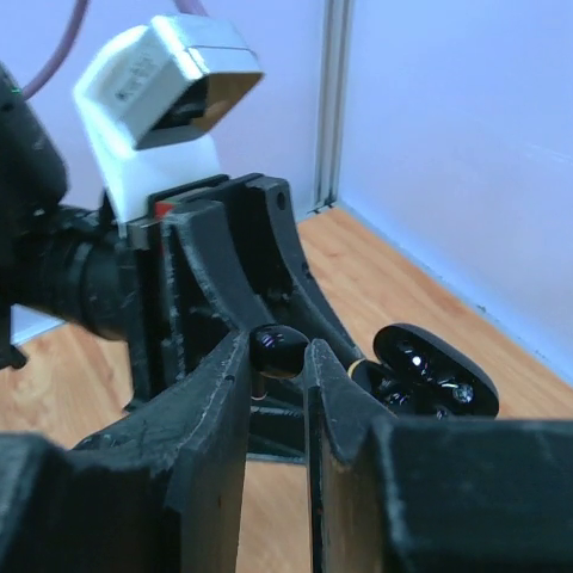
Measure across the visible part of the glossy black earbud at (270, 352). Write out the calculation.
Physical size ~ 1.3 cm
Edge pixels: (251, 352), (303, 352)
Size in pixels = 303 - 251 = 52 px
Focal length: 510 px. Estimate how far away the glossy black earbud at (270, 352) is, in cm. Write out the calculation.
Depth = focal length * physical size / size in pixels = 510 * 1.3 / 52 = 12.8 cm
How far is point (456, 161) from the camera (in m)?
0.663
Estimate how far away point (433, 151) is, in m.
0.689
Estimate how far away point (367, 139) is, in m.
0.790
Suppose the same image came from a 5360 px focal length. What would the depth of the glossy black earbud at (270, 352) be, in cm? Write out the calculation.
Depth = focal length * physical size / size in pixels = 5360 * 1.3 / 52 = 134.0 cm
